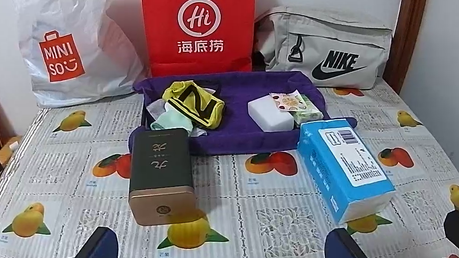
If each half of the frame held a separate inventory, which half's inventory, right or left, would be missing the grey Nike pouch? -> left
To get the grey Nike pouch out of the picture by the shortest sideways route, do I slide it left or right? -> right
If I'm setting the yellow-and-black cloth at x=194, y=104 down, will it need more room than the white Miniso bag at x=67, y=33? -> no
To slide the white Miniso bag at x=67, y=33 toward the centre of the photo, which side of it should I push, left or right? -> left
